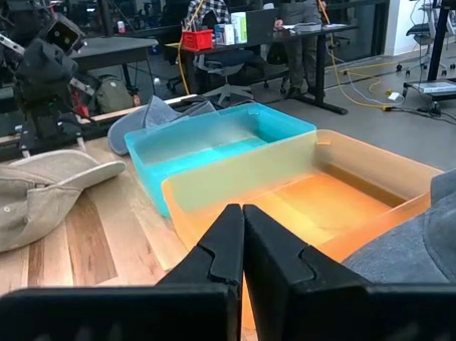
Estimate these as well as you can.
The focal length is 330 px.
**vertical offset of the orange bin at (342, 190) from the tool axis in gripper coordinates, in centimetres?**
down by 13.9 centimetres

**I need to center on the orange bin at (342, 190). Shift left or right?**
right

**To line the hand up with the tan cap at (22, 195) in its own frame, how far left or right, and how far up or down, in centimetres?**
left by 26.7 centimetres, down by 13.8 centimetres

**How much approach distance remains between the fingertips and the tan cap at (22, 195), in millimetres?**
290 millimetres

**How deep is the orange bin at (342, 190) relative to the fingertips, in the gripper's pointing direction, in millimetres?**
308 millimetres

